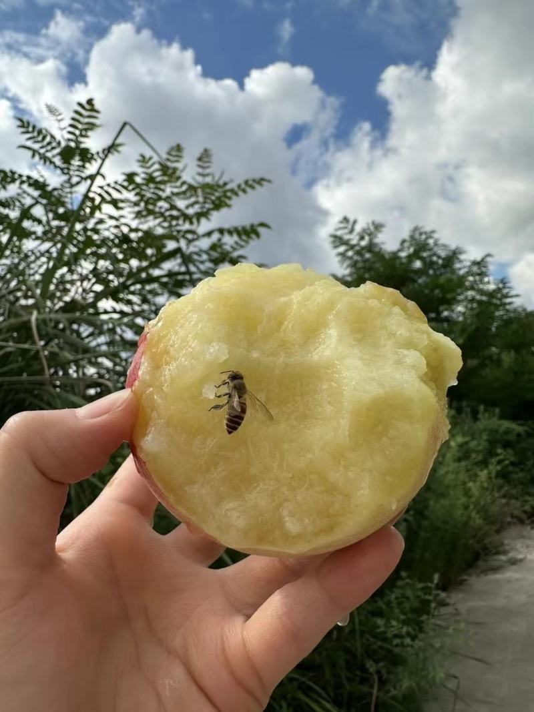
1. How far is the peach near x=312, y=398 located from the bee near x=237, y=401, in centimetres?
2.1 cm
2. How far apart are pixel x=296, y=544 and pixel x=98, y=450 in real space, point to point, in centimetres?
5.0 cm
3. From where this photo was taken, how far away is the peach near x=312, y=398, in centimetres?
20.4 cm
4. Find out if the bee is farther than 10 cm from the camera
Write 1 for yes and 0 for no.
1
5. Report the depth value at pixel x=344, y=462. (in centimetres)
19.7 cm
